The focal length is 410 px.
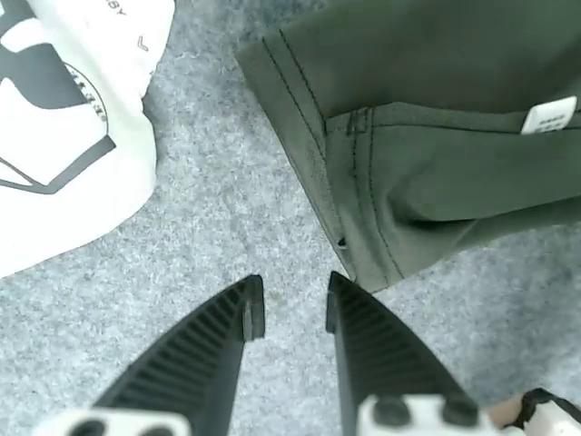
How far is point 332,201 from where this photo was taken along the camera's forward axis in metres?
0.185

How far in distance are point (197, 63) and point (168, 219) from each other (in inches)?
2.72

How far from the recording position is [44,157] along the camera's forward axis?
5.71 inches

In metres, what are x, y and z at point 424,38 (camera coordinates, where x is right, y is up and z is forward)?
(0.052, 0.070, 0.158)

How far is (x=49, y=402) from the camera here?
0.751ft

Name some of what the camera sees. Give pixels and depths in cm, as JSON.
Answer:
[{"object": "white printed shirt", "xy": [64, 119], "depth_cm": 13.5}]

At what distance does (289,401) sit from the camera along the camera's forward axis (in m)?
0.235

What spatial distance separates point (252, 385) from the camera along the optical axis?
229mm

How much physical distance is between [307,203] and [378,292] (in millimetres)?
59

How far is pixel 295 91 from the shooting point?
0.543 feet

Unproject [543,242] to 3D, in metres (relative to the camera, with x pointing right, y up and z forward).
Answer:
(0.123, -0.011, 0.199)

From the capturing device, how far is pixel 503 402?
0.239 meters

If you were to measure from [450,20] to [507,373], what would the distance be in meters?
0.188

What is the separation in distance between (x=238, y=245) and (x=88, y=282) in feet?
0.245

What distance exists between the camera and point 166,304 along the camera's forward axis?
0.206m

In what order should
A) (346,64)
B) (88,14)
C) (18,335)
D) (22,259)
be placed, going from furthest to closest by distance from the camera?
(18,335) → (22,259) → (346,64) → (88,14)

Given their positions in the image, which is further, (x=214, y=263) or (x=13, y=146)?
(x=214, y=263)

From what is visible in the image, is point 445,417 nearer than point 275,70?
Yes
